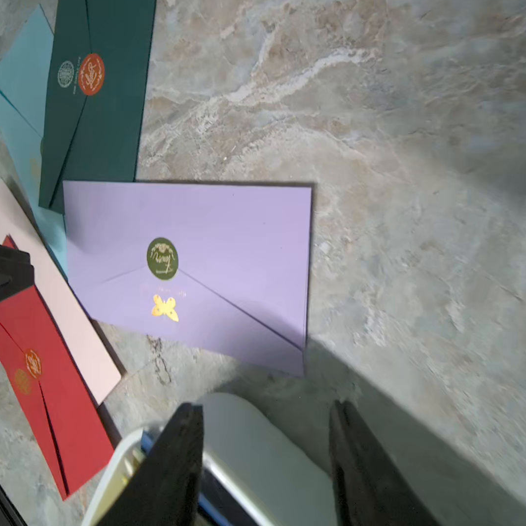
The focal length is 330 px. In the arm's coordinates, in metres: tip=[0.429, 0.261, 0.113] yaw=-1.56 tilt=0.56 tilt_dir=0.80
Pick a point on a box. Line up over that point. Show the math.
Box: at (260, 445)
Spot straight below the gripper: (337, 310)
Error right in the image ≈ -0.034 m
Error up in the image ≈ -0.067 m
Image right, in the arm's axes = (cos(yaw), sin(yaw)) = (cos(-1.56), sin(-1.56)) = (0.011, -1.000)
Image up, in the arm's axes = (-sin(yaw), cos(yaw)) = (1.000, 0.011)
Move = error right × image right + error up × image up = -0.034 × (0.011, -1.000) + (-0.067) × (1.000, 0.011) = (-0.067, 0.033) m
Target = tip + move = (0.429, 0.261) + (-0.067, 0.033) = (0.362, 0.294) m
Distance to move = √((-0.067)² + 0.033²) = 0.075 m
Already lined up (within 0.02 m)? 0.075 ≥ 0.02, so no
